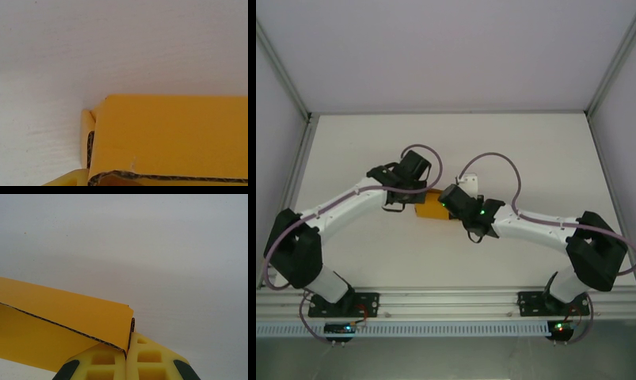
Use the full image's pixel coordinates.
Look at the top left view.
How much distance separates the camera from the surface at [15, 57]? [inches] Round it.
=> about 7 in
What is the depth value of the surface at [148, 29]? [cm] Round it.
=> about 21 cm
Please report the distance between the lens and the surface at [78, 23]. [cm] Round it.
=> about 20 cm
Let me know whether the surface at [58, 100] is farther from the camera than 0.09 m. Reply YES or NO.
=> YES
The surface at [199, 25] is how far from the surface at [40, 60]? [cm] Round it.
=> about 12 cm
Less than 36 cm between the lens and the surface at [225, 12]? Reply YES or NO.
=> YES
